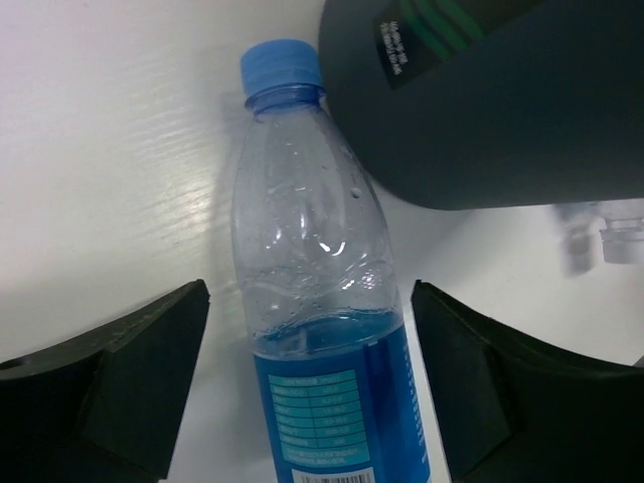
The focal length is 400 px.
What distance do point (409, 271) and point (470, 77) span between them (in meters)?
0.116

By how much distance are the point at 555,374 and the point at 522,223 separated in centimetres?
22.1

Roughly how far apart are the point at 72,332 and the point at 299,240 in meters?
0.096

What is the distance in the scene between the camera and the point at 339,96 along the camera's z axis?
18.8cm

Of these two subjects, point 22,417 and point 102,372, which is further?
point 102,372

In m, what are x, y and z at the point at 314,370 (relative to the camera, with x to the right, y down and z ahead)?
(-0.004, 0.043, 0.133)

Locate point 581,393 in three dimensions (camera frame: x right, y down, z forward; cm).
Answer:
(3.3, 1.9, 5.0)

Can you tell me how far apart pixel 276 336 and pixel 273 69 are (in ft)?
0.320

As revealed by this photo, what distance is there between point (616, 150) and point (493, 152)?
1.45 inches

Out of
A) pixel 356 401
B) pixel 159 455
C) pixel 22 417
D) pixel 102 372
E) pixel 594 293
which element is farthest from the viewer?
pixel 594 293

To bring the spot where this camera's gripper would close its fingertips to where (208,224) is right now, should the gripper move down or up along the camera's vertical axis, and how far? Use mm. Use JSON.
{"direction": "up", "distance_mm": 26}

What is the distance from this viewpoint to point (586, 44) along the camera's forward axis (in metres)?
0.090

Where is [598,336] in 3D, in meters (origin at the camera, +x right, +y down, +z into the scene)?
(0.196, 0.068, 0.281)

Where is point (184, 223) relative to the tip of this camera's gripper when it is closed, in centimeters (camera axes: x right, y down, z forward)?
(-5.4, -2.6, 2.0)

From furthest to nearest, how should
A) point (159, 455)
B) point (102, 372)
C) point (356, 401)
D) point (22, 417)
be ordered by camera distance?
point (356, 401), point (159, 455), point (102, 372), point (22, 417)

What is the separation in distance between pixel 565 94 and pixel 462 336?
0.068 m

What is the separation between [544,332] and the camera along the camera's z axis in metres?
0.259

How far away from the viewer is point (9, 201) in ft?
0.473

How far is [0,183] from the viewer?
0.470 ft

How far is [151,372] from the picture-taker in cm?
10.3

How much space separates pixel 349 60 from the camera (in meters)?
0.171

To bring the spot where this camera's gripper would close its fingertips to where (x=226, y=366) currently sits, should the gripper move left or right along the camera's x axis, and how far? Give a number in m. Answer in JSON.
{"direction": "left", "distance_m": 0.037}

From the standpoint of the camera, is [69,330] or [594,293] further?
[594,293]

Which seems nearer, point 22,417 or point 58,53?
point 22,417

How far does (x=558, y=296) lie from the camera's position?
26.6 centimetres

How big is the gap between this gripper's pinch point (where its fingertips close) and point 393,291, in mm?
33

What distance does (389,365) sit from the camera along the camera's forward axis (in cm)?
13.9
